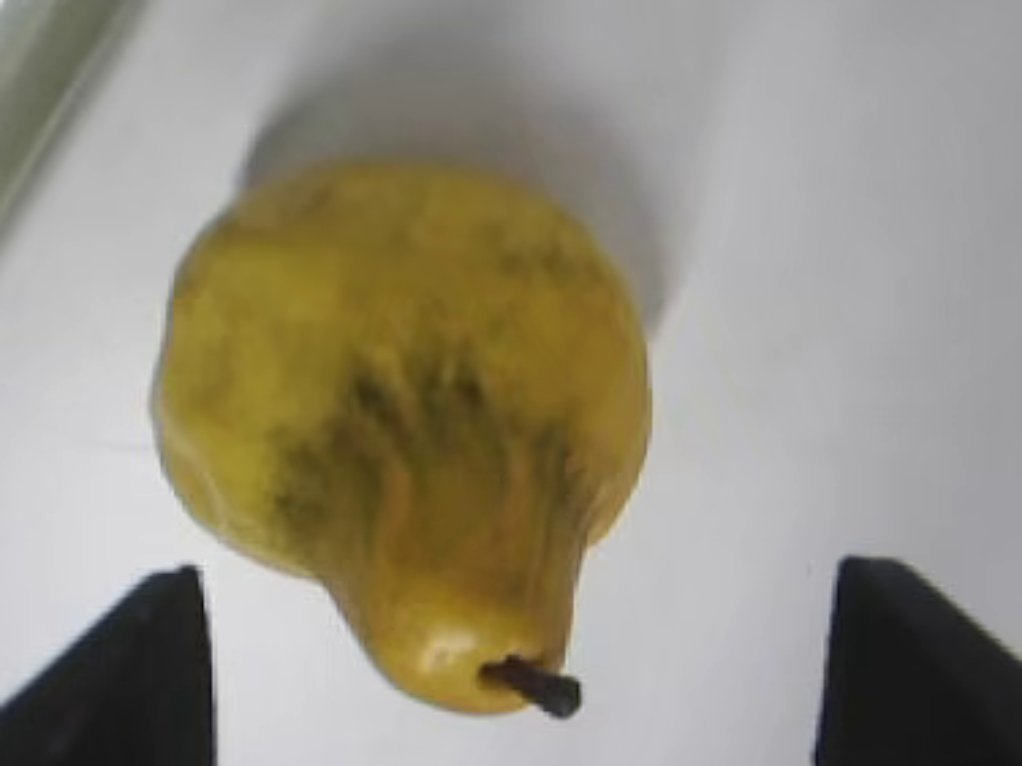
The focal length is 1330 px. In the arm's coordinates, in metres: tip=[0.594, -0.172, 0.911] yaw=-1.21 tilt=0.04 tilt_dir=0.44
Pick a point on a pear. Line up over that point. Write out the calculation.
Pear: at (398, 414)
Where the gripper would land: (508, 407)
Offset right in the picture ≈ -0.014 m
Offset up in the picture ≈ -0.001 m
Picture right, in the arm's axes = (cos(yaw), sin(yaw)) = (cos(-1.21), sin(-1.21)) = (0.353, -0.936)
Picture up, in the arm's axes = (-sin(yaw), cos(yaw)) = (0.936, 0.353)
Move = offset right · picture right + offset up · picture up = -0.014 · (0.353, -0.936) + (-0.001) · (0.936, 0.353) = (-0.006, 0.013) m
New position = tip + move = (0.594, -0.172) + (-0.006, 0.013) = (0.588, -0.159) m
Length of the move = √((-0.006)² + 0.013²) = 0.014 m
Lined up before moving (within 0.02 m)? 0.014 < 0.02, so yes
